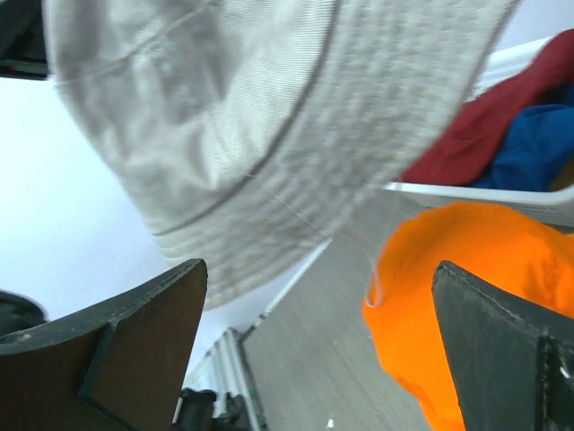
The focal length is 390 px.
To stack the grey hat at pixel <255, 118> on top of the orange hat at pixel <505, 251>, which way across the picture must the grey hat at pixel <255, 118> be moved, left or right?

right

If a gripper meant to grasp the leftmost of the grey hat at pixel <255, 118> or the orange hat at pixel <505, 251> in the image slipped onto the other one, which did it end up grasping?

the orange hat

